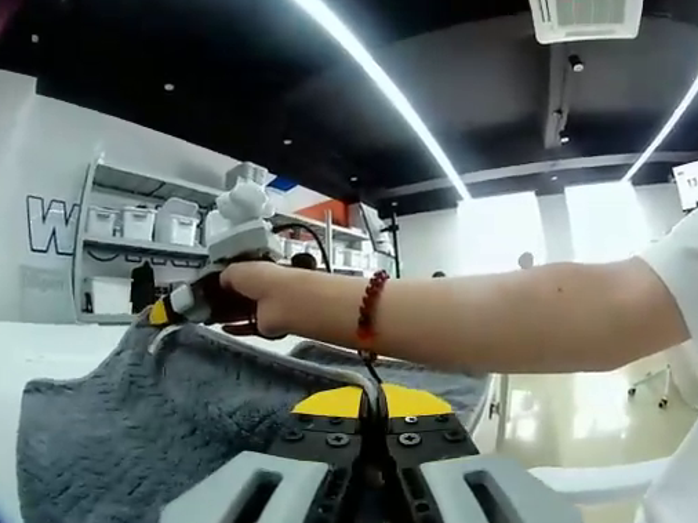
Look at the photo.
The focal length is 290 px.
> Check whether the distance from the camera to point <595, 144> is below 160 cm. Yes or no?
no
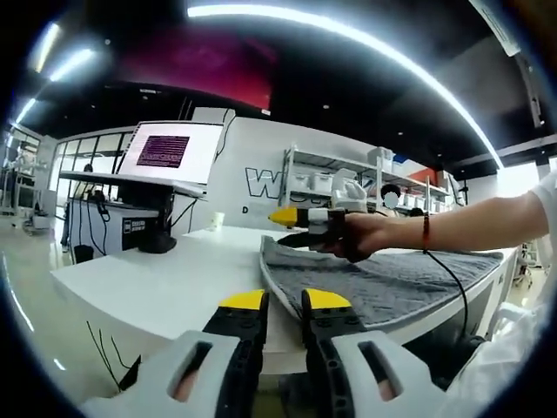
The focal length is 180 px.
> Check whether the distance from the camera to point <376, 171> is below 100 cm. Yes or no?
no
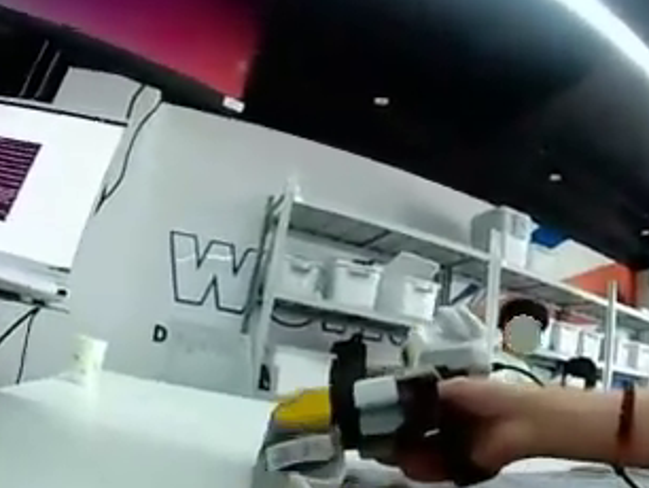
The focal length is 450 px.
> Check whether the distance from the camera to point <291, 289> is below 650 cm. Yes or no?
yes
